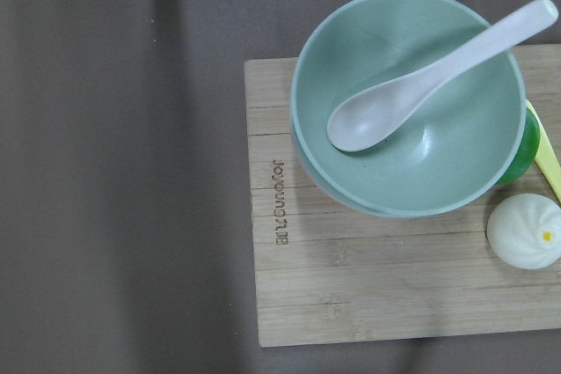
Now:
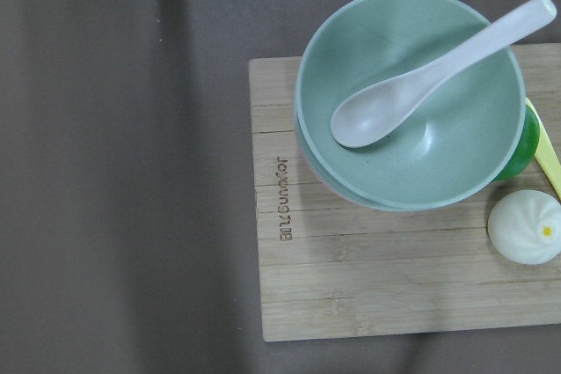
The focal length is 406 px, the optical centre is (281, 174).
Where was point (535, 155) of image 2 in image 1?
[536, 158]
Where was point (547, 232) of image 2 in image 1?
[547, 237]
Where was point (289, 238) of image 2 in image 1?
[286, 242]
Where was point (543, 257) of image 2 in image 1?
[543, 262]
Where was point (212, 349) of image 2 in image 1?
[207, 355]
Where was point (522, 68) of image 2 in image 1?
[522, 69]
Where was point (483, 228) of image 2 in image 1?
[482, 232]
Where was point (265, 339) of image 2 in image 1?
[261, 344]
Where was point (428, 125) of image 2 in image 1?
[427, 128]
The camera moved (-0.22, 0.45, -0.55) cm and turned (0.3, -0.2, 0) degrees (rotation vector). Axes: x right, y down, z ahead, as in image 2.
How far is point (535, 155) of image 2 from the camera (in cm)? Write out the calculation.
Same point in image 1: (536, 158)
Lens distortion: small
With the camera's turn undone = (536, 158) rotated by (-0.3, 0.2, 0) degrees = (538, 160)
Shift in y = 160 − 155 = 5 px, too small to triangulate
Depth by eye ≈ 34.3 cm
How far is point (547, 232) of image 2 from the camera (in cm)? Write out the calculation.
Same point in image 1: (547, 237)
Lens distortion: small
With the camera's turn undone = (547, 237) rotated by (-0.3, 0.2, 0) degrees = (549, 239)
Shift in y = 239 − 232 = 7 px, too small to triangulate
Depth by eye ≈ 31.4 cm
